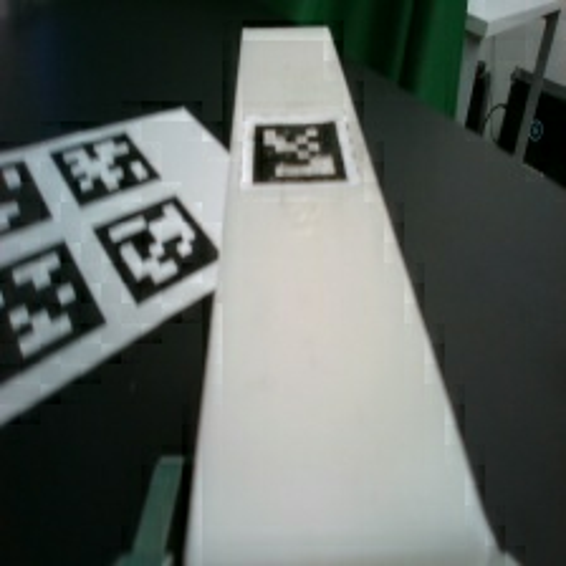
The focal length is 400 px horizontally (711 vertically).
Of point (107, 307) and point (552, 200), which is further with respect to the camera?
point (552, 200)

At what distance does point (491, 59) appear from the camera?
260.2 centimetres

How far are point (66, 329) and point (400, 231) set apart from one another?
189 millimetres

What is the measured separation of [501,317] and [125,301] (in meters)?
0.193

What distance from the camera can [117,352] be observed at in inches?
6.33

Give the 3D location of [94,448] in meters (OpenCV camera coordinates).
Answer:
(-0.065, 0.032, 0.136)

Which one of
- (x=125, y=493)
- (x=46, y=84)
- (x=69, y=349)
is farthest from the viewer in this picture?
(x=46, y=84)

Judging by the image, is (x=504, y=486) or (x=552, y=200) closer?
(x=504, y=486)

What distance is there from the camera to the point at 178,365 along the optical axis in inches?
6.38

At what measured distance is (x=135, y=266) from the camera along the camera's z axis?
0.632ft

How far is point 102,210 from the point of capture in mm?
215

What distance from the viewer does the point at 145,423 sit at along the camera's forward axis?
144mm

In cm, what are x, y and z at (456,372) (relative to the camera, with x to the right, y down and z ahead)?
(7.9, 2.5, 18.7)

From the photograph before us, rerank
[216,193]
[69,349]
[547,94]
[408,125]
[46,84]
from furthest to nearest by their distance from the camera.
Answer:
[547,94] > [408,125] > [46,84] > [216,193] > [69,349]

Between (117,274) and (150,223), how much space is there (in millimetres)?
32

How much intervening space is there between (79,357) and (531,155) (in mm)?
2690

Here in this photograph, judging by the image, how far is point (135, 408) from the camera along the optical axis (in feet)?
0.483

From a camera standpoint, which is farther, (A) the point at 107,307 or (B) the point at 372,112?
(B) the point at 372,112

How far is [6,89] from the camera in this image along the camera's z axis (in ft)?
0.937

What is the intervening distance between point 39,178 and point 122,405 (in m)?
0.124

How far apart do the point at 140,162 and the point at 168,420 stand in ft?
0.445

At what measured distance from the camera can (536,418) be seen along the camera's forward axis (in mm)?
178

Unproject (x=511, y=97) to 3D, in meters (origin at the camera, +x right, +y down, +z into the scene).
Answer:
(1.304, -0.592, 2.327)
